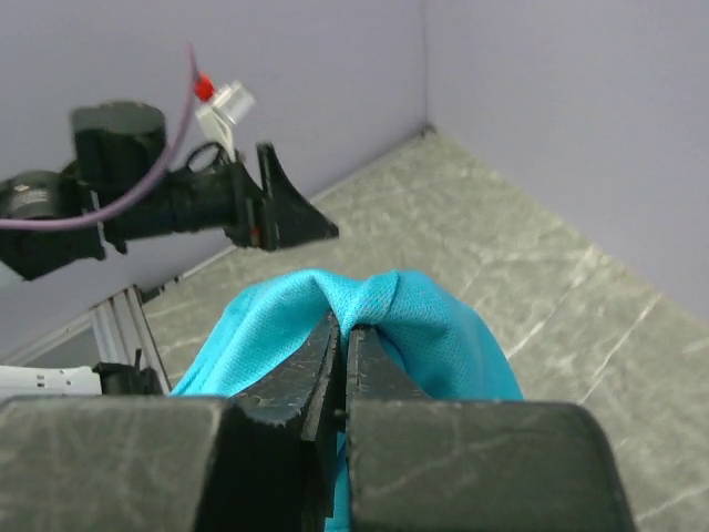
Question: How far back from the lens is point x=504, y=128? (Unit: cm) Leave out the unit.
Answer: 77.7

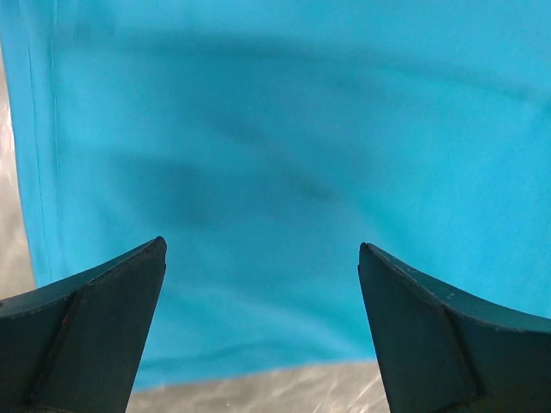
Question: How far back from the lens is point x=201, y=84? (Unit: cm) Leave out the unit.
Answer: 16.6

